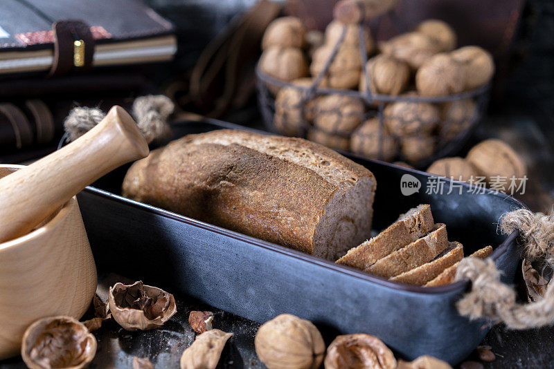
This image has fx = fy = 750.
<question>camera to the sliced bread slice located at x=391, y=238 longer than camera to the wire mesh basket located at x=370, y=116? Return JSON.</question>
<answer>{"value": false}</answer>
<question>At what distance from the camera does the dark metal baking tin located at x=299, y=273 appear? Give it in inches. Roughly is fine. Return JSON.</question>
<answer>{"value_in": 15}</answer>
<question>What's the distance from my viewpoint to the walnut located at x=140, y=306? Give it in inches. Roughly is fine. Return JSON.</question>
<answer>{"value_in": 17}</answer>
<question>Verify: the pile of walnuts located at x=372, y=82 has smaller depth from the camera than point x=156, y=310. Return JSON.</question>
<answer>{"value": false}</answer>
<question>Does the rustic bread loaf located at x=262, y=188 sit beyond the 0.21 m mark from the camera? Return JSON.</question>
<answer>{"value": true}</answer>
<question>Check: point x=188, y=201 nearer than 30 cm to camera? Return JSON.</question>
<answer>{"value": false}</answer>
